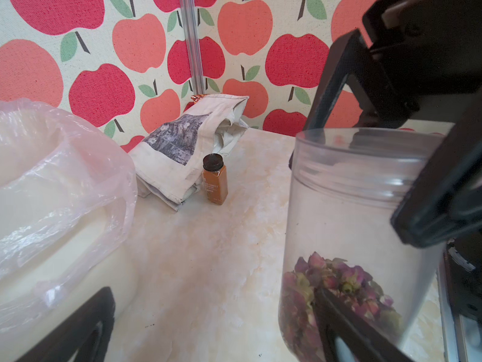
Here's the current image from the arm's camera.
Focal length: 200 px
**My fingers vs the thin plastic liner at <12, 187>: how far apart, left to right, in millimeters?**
left 150

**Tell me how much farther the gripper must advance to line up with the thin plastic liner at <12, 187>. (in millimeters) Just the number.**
70

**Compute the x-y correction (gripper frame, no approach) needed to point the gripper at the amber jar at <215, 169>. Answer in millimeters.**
right 2, then down 82

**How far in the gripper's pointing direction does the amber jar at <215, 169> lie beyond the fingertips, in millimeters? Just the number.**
315

